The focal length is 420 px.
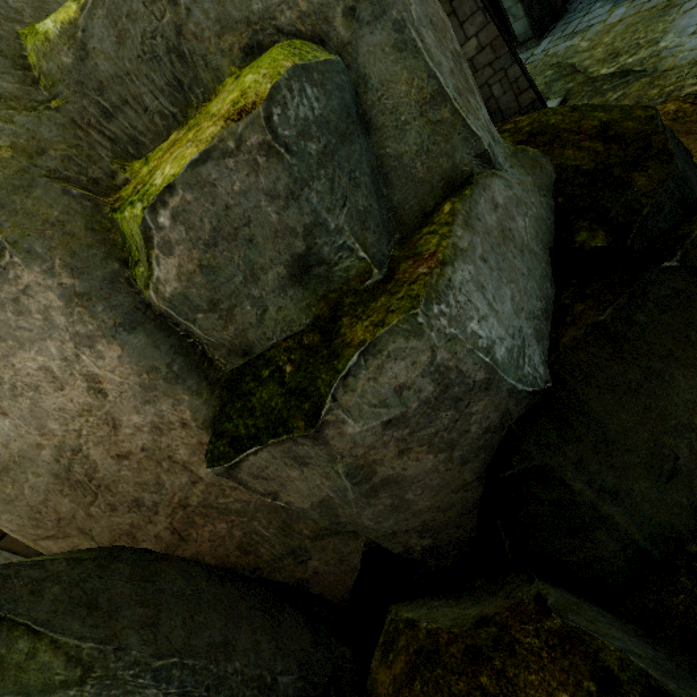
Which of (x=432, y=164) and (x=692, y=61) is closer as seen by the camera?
(x=432, y=164)

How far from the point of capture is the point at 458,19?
951cm

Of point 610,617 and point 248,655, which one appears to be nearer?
point 610,617

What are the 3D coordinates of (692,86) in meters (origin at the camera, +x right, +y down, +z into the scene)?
(7.04, -5.38, 8.93)

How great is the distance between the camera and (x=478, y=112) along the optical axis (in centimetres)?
350

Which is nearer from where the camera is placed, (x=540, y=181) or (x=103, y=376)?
(x=103, y=376)

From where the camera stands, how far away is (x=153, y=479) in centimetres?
340

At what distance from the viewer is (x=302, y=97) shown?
2512 millimetres

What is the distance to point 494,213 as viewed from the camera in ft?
10.6

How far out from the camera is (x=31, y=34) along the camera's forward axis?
9.36 ft

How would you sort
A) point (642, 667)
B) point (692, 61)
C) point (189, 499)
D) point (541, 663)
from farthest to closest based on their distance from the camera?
point (692, 61)
point (189, 499)
point (541, 663)
point (642, 667)

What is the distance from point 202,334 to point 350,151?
1.64 meters

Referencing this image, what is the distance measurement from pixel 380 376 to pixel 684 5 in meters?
15.0

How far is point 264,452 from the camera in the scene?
9.29ft

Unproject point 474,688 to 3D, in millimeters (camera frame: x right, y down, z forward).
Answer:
(724, 1966, 2477)

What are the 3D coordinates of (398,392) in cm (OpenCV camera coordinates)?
(30, 27, 259)

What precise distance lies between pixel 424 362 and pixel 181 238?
1.68 metres

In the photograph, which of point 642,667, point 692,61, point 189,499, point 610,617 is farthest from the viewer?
point 692,61

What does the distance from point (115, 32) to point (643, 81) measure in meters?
11.8

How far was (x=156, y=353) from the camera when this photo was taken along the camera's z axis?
9.77ft

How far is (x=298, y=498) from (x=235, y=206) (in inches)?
81.7

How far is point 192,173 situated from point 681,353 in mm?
3677

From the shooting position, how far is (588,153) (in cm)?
419
